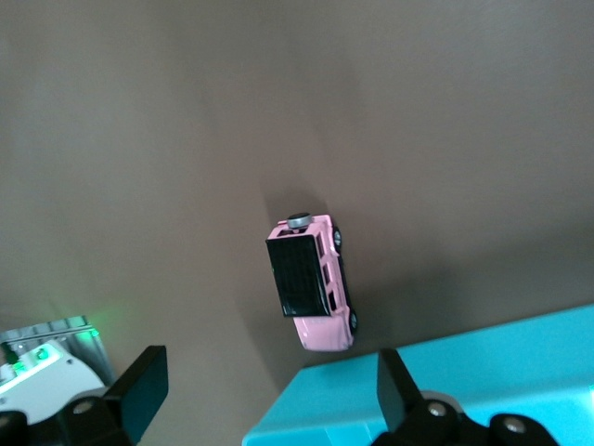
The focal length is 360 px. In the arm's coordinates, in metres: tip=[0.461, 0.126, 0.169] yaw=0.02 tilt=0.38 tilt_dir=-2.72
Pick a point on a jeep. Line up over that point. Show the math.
Jeep: at (313, 283)
Spot straight below the gripper: (351, 245)
Error right in the picture ~ -0.021 m
Error up in the picture ~ -0.021 m
Picture right, in the arm's axes = (cos(yaw), sin(yaw)) = (cos(0.02), sin(0.02)) = (1.000, 0.020)
Picture up, in the arm's axes = (-sin(yaw), cos(yaw)) = (-0.020, 1.000)
Move = error right * picture right + error up * picture up = -0.021 * (1.000, 0.020) + (-0.021) * (-0.020, 1.000) = (-0.021, -0.021) m
Goal = tip + move = (0.461, 0.126) + (-0.021, -0.021) = (0.440, 0.105) m
Distance to move = sqrt((-0.021)**2 + (-0.021)**2) = 0.030 m
Lined up before the move (within 0.02 m)? 0.030 >= 0.02, so no
